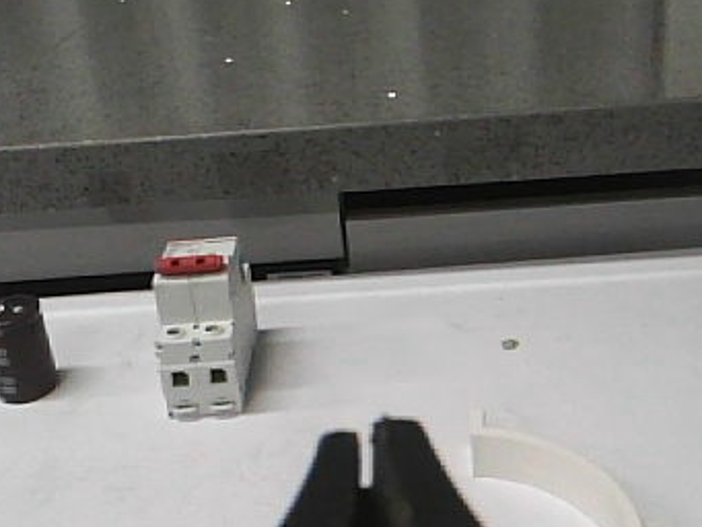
depth of the spot at (237,266)
Measure in m. Answer: about 0.493 m
Give the depth of the spot at (624,118) relative to the camera. Measure in m. Answer: about 0.542 m
I wonder if the spot at (659,511) is further away from the camera than the spot at (11,141). Answer: nope
what depth is the spot at (445,190) at
Measure in m. Answer: about 0.599 m
Estimate the camera's range to the spot at (295,178). Measure in m. Answer: about 0.562 m
What's the distance to the spot at (40,493) from the camera position, in m? Answer: about 0.442 m
